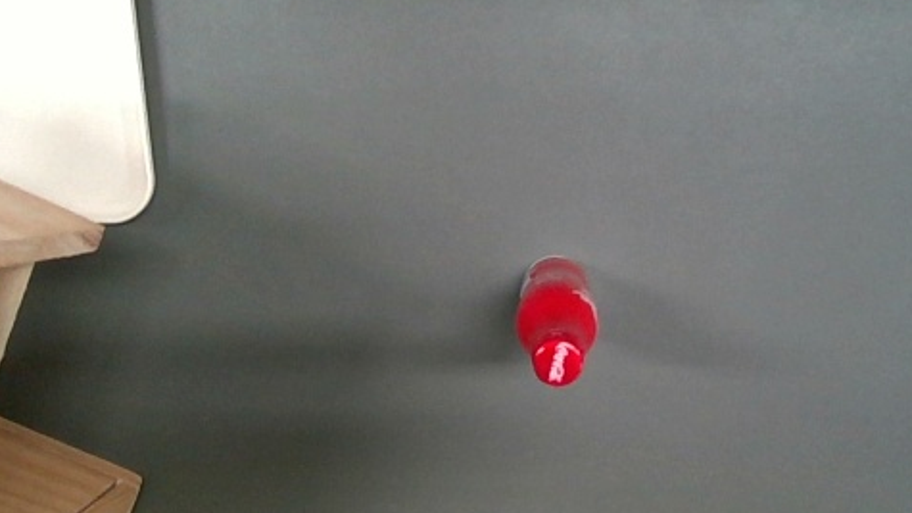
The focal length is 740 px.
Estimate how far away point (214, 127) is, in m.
0.55
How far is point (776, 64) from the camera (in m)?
0.54
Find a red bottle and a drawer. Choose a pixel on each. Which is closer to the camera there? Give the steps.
Red bottle: pixel (555, 321), depth ≈ 42.3 cm
Drawer: pixel (0, 219), depth ≈ 35.5 cm
Depths: 35.5 < 42.3
Closer to the camera: drawer
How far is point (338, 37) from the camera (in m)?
0.54
